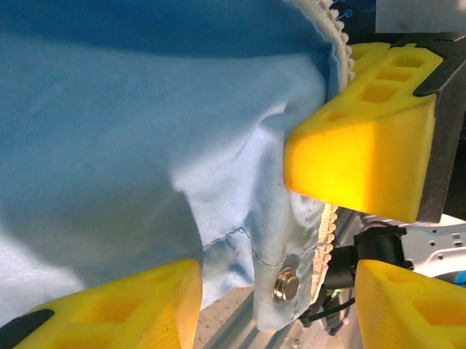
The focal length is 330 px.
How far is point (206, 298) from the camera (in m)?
0.107
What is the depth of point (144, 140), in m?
0.082
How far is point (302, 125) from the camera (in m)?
0.080
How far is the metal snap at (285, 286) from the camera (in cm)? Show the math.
Actual size: about 1.0 cm
Edge pixels: (282, 300), (291, 267)
Apparent size = sqrt((291 - 282)^2 + (300 - 267)^2) = 34 px
Distance = focal length * actual size / apparent size = 330 * 1.0 / 34 = 9.7 cm
